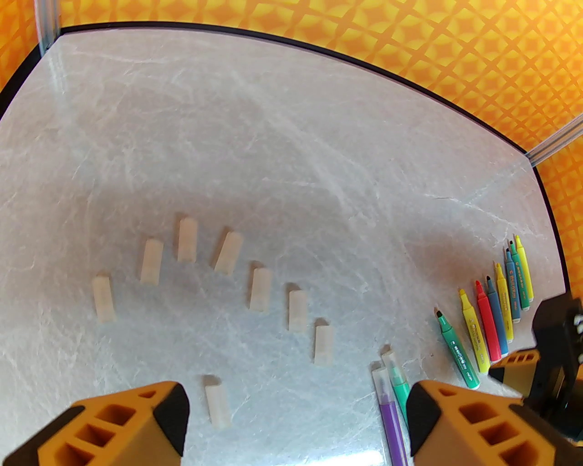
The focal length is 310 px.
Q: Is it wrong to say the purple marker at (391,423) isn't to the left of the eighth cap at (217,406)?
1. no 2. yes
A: 1
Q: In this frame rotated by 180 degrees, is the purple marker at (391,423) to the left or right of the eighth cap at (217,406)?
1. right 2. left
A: 2
